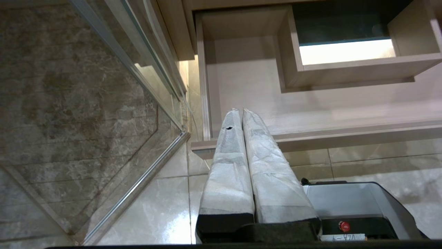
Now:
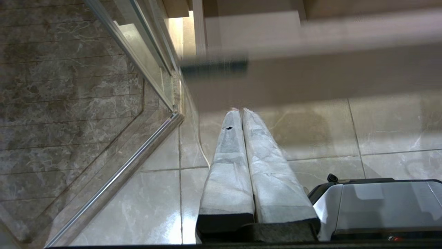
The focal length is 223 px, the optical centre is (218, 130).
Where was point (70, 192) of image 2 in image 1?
[101, 196]
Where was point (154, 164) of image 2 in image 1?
[167, 172]
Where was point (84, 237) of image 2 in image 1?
[114, 230]
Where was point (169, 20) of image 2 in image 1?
[179, 62]
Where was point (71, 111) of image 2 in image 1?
[99, 130]
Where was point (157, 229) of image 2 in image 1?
[171, 223]
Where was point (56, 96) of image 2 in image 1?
[87, 118]
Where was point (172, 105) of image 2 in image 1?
[181, 126]
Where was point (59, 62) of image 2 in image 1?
[87, 90]
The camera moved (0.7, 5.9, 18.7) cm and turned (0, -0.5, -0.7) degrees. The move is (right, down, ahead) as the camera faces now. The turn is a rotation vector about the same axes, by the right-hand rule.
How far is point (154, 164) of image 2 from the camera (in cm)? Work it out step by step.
Same point in image 1: (167, 172)
Lens distortion: small
With the camera's turn undone = (167, 172) rotated by (0, 0.5, 0.7) degrees = (169, 171)
Shift in x = 169 - 154 = 15 px
Pixels from centre = 169 - 218 = -49 px
Depth = (focal length · move right - pixels from centre · move ahead) / shift = (223 · 0.7 - (-49) · 18.7) / 15 = (156.1 - (-916.3)) / 15 = 1072.4 / 15 = 71.5 cm
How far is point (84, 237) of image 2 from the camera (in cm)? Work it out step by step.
Same point in image 1: (114, 230)
Lens distortion: small
With the camera's turn undone = (114, 230) rotated by (0, 0.5, 0.7) degrees = (115, 228)
Shift in x = 115 - 84 = 31 px
Pixels from centre = 115 - 218 = -103 px
Depth = (focal length · move right - pixels from centre · move ahead) / shift = (223 · 0.7 - (-103) · 18.7) / 31 = (156.1 - (-1926.1)) / 31 = 2082.2 / 31 = 67.2 cm
